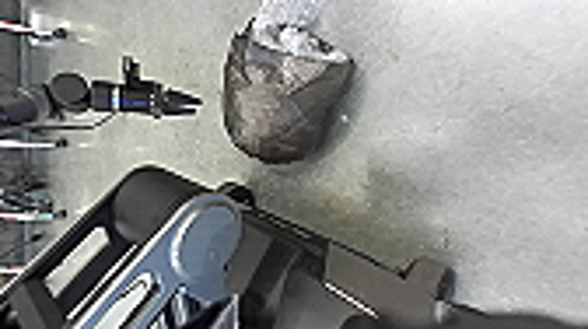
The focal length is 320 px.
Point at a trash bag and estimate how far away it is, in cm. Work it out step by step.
Pixel: (285, 68)
Edges: (225, 82), (344, 82)
Size in the image = 344 - 225 = 119 px
Physical size ≈ 25.9 cm
Distance from the camera = focal length · physical size / size in the image = 320 · 25.9 / 119 = 69.6 cm
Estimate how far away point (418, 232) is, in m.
0.680
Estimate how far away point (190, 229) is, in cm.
37.9
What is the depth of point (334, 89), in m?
0.681
